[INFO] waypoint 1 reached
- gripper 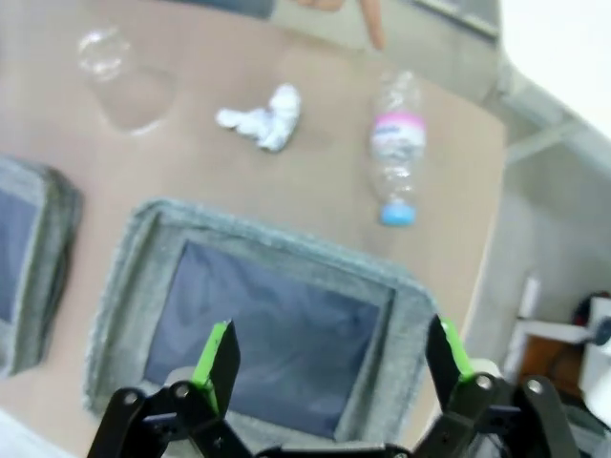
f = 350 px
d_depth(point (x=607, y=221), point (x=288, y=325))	116.4 cm
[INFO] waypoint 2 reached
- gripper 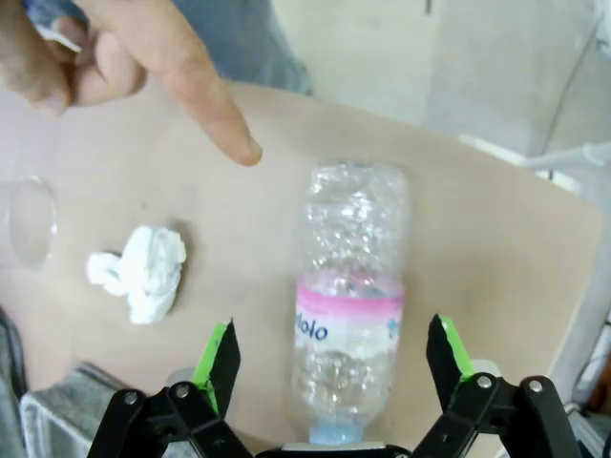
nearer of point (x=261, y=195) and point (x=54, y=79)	Point (x=54, y=79)
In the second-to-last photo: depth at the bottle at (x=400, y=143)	33.3 cm
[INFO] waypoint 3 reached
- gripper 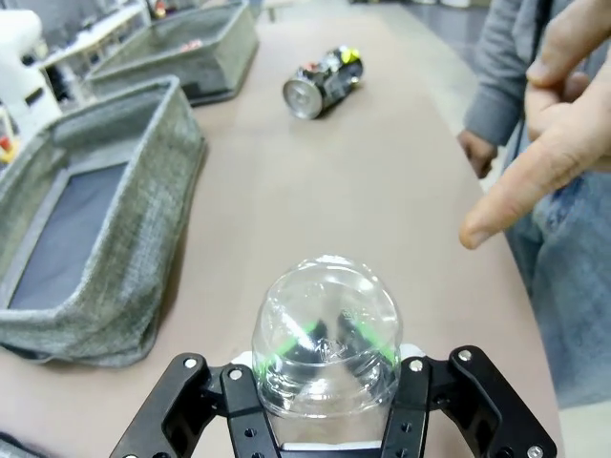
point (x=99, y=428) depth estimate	18.5 cm
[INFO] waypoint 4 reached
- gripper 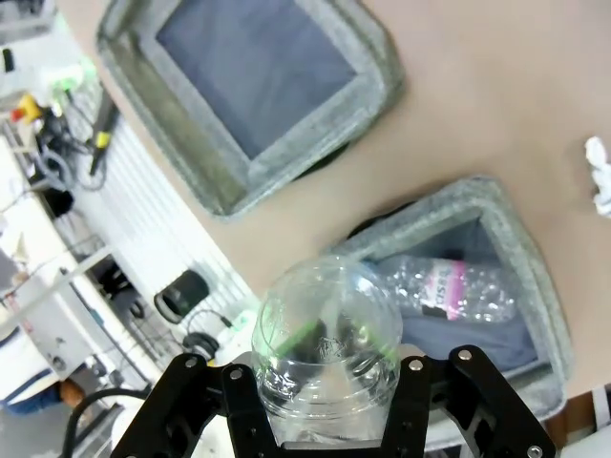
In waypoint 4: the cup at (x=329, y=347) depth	10.9 cm
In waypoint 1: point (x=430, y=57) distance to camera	138.2 cm
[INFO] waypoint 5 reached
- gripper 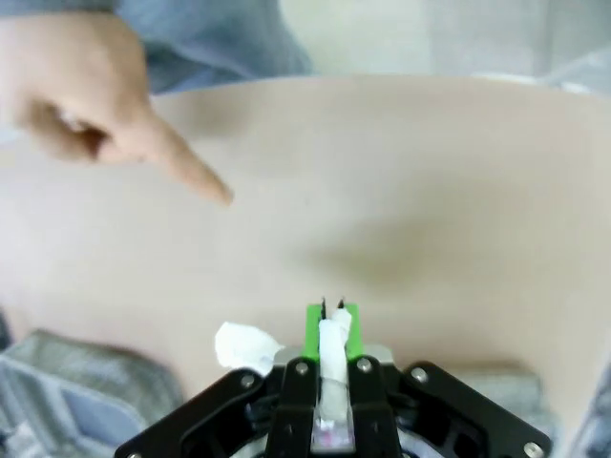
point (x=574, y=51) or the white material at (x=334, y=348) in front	The white material at (x=334, y=348)
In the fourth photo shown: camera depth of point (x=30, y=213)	82.3 cm
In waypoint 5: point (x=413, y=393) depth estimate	9.6 cm
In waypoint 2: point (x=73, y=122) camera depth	23.3 cm
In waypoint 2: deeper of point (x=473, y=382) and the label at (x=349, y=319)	The label at (x=349, y=319)
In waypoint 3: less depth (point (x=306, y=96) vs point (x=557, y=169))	Point (x=557, y=169)
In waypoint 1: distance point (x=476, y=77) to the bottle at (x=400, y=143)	146.5 cm
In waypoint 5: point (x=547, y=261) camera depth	23.9 cm
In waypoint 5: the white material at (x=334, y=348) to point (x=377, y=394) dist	2.9 cm
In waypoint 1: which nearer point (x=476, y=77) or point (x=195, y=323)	Point (x=195, y=323)
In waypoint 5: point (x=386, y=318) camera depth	27.9 cm
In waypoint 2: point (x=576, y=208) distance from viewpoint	17.4 cm
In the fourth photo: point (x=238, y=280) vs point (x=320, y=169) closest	Point (x=320, y=169)
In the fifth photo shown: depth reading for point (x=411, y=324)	27.6 cm
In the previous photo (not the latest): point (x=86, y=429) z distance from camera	104.7 cm
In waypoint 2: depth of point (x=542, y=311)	18.4 cm
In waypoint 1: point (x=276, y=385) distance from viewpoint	33.5 cm
